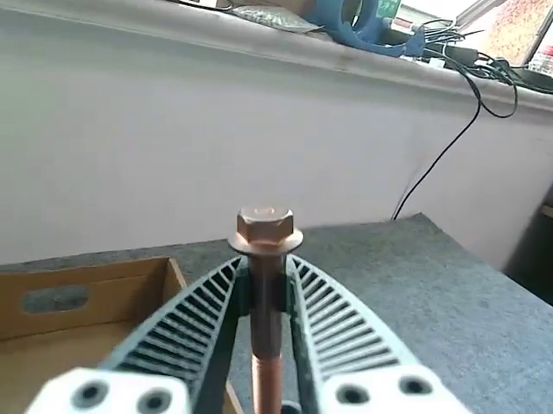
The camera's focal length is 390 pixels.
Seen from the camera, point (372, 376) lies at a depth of 2.9 in.
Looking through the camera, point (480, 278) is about 23.0 in away.
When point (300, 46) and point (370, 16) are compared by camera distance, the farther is point (370, 16).
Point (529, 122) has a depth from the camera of 29.1 in.
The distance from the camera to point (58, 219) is 15.5 in.
